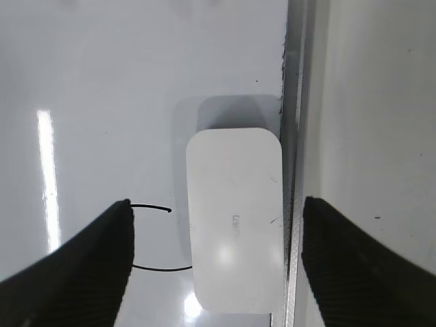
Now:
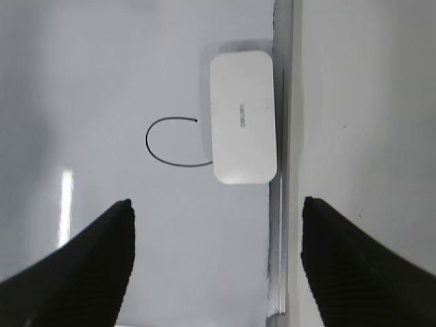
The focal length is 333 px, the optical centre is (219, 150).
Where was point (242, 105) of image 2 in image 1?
[236, 218]
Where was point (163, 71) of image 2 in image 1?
[116, 138]
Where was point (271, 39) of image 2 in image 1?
[278, 95]
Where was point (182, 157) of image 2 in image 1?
[152, 257]
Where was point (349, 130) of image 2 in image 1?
[384, 225]
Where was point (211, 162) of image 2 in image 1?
[190, 268]
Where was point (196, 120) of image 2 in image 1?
[169, 210]
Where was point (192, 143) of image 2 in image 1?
[165, 239]
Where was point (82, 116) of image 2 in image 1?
[6, 196]
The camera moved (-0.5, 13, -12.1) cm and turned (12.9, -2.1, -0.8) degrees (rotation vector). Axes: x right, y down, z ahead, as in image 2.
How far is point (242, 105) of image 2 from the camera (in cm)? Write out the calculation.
Match in image 1: (236, 218)
Lens distortion: small
With the camera's turn undone = (236, 218) rotated by (-12.9, 2.1, 0.8) degrees = (249, 302)
Parallax in y = 302 − 105 = 197 px
Pixels from centre = 302 − 150 = 152 px
Depth = (focal length × move down − pixels from centre × move ahead) / parallax = (333 × 13 − 152 × (-12.1)) / 197 = (4329 − (-1839.2)) / 197 = 6168.2 / 197 = 31.3 cm
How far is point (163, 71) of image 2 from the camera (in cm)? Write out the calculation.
Match in image 1: (116, 138)
Lens distortion: small
With the camera's turn undone = (116, 138) rotated by (-12.9, 2.1, 0.8) degrees = (127, 212)
Parallax in y = 212 − 71 = 141 px
Pixels from centre = 212 − 150 = 62 px
Depth = (focal length × move down − pixels from centre × move ahead) / parallax = (333 × 13 − 62 × (-12.1)) / 141 = (4329 − (-750.2)) / 141 = 5079.2 / 141 = 36.0 cm
